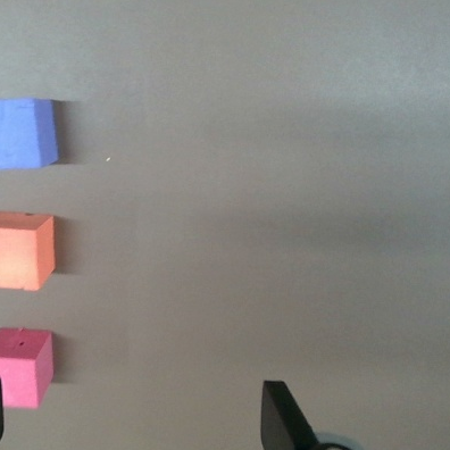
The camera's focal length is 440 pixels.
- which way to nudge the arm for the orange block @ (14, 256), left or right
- Left
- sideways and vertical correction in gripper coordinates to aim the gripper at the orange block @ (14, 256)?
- 0.127 m to the left / 0.024 m up
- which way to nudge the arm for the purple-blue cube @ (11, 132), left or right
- Left
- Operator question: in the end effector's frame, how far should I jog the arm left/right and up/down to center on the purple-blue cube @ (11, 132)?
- 0.118 m to the left / 0.135 m up
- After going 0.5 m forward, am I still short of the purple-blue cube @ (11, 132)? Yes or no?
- No
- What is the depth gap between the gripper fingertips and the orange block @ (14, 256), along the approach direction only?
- 0.250 m
